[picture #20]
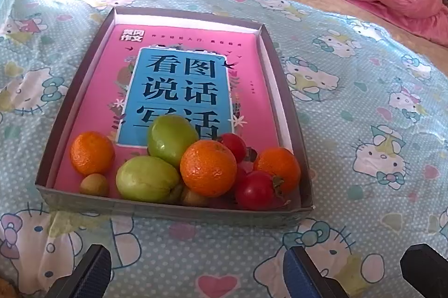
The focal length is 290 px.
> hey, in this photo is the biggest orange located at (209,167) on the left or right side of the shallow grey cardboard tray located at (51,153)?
right
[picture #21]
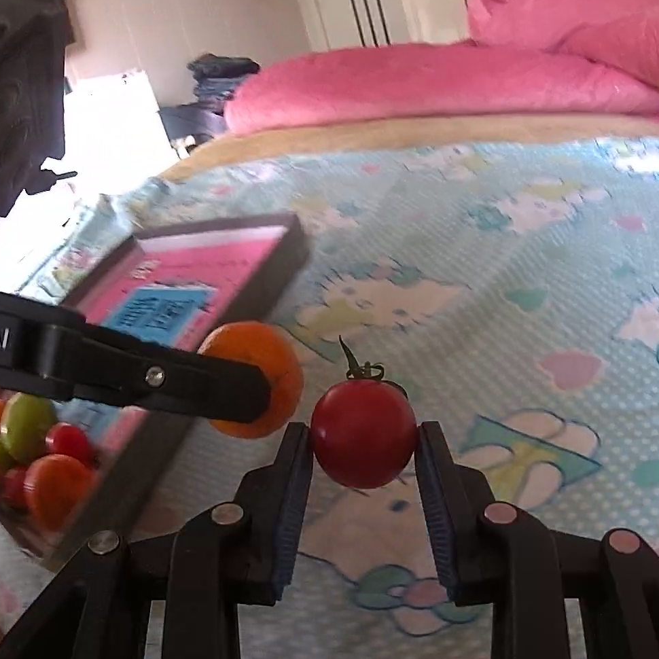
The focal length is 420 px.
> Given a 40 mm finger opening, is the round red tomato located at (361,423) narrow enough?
yes
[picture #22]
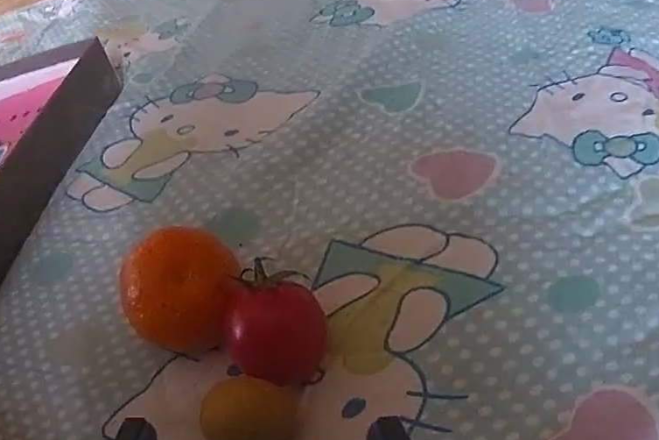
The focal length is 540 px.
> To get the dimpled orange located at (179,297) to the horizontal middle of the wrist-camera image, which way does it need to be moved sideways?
right
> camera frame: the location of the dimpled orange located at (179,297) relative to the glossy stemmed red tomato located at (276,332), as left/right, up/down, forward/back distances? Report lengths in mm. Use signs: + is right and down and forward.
[-29, -10, 12]
